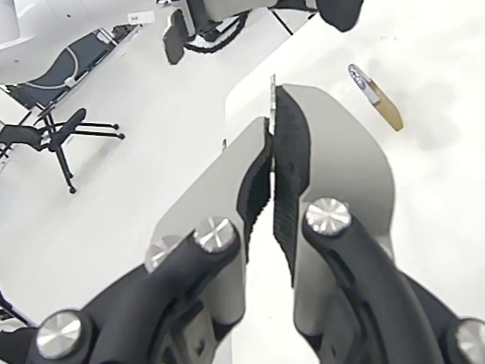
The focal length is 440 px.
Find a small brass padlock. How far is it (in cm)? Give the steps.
Pixel: (378, 98)
Edges: (349, 64), (402, 127)
Size in pixels = √((402 − 349)² + (127 − 64)²) = 82 px
Real size ≈ 6.9 cm
Distance from the camera = focal length × real size / size in pixels = 440 × 6.9 / 82 = 37.0 cm
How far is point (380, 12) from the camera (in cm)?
53.2
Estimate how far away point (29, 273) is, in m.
3.074
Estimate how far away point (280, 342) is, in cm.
31.1
